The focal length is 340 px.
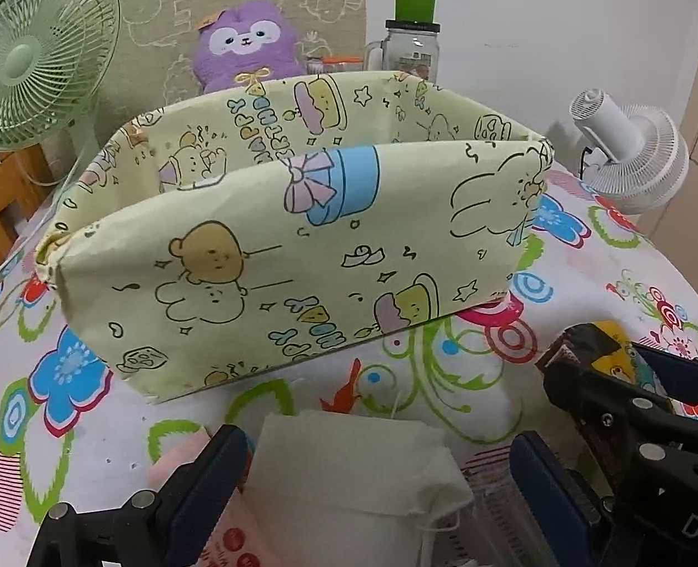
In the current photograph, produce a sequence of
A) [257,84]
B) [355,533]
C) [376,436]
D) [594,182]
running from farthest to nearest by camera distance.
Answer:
[594,182], [257,84], [376,436], [355,533]

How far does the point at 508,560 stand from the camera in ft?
0.288

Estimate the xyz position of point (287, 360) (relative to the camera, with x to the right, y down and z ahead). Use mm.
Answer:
(-28, 34, 147)

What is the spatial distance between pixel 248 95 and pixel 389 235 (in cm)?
15.6

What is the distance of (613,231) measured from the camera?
0.807 ft

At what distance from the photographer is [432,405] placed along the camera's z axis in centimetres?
14.0

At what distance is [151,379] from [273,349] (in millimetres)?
57

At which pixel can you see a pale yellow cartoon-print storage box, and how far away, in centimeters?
(284, 257), 10.3 centimeters

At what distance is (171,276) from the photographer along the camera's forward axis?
0.094 metres

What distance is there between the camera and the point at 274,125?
0.212 metres

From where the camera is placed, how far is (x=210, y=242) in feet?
0.293

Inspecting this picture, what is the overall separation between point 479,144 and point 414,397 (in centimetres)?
10.8

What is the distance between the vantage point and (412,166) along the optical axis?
98mm

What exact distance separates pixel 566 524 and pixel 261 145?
249mm

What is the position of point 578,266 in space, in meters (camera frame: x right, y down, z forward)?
(0.163, -0.018, 0.207)

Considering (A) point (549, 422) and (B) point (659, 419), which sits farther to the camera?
(A) point (549, 422)

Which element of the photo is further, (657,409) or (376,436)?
(376,436)

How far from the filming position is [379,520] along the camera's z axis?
0.083 m

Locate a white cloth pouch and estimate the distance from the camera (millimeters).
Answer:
(350, 501), 89 millimeters
